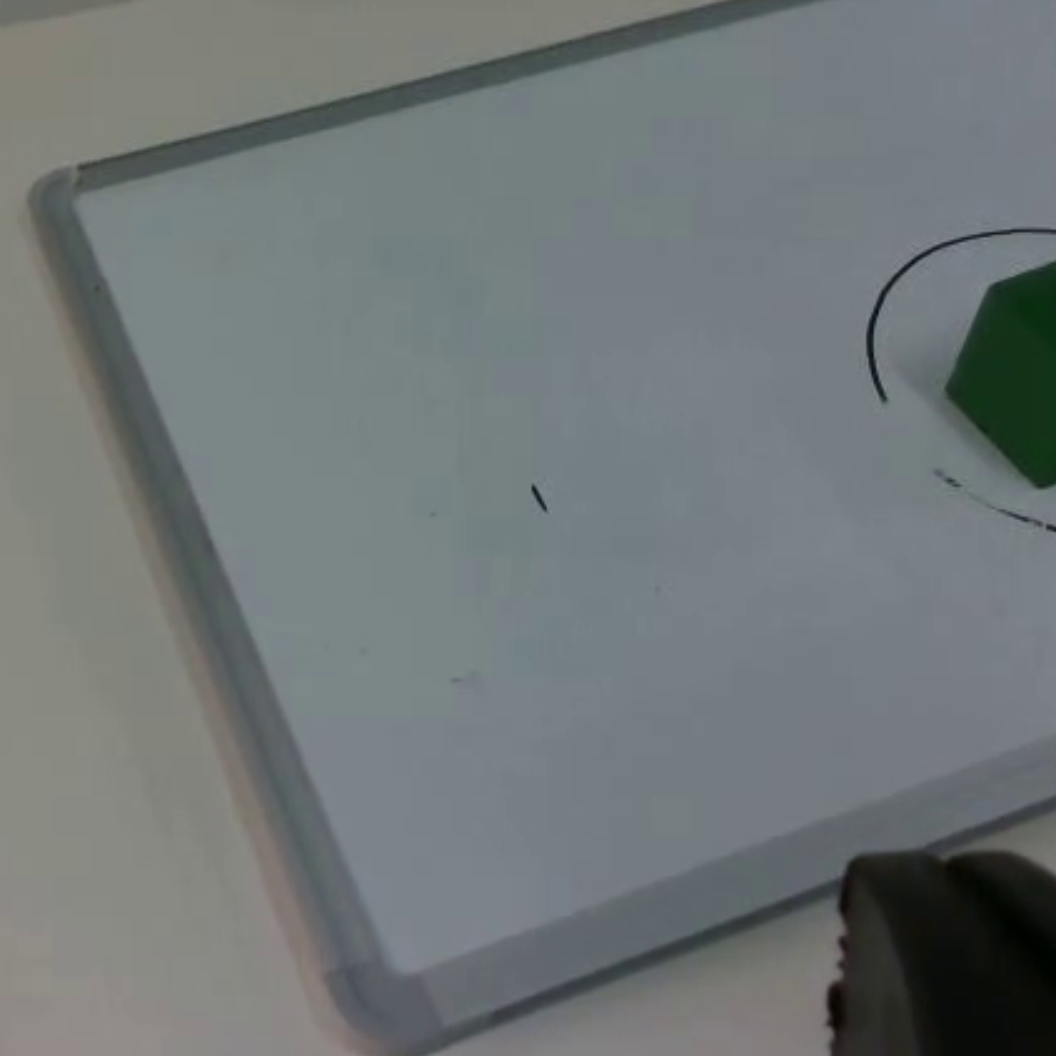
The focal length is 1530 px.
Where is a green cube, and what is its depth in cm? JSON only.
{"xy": [1039, 380], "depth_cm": 48.1}
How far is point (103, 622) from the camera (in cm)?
48.2
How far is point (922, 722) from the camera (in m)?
0.444
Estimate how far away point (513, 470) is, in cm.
51.4
